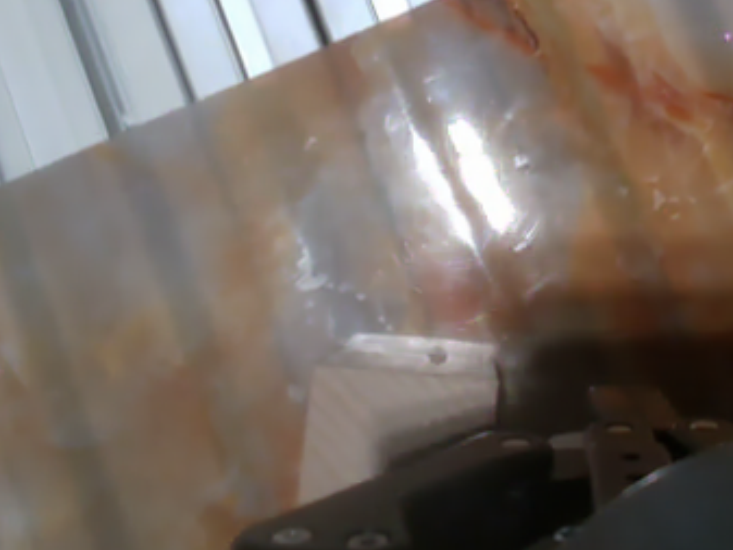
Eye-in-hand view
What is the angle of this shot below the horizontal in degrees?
83

